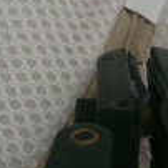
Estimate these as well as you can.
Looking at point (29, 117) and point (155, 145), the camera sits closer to point (155, 145).
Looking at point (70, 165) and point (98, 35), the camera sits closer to point (70, 165).
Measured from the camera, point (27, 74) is 0.109 m away.
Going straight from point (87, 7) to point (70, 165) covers 0.071 m.
